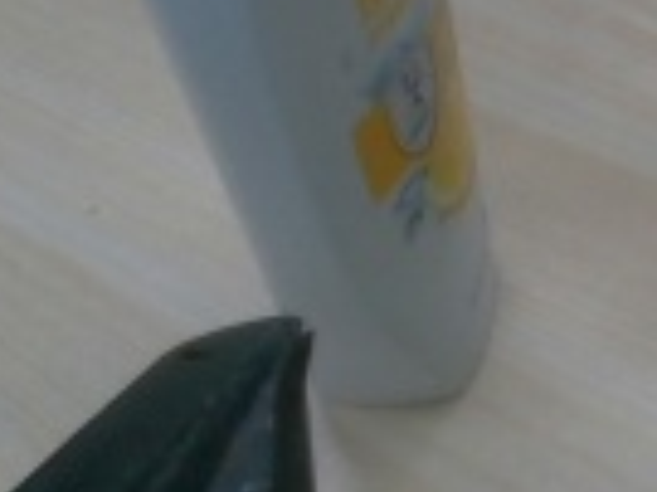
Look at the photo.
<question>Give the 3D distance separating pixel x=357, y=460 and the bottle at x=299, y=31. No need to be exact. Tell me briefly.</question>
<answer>They're about 88 mm apart.</answer>
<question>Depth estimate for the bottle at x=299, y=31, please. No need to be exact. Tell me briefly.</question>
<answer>Maybe 124 mm.</answer>
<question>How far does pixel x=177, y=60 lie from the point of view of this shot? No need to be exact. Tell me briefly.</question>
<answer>Looks like 130 mm.</answer>
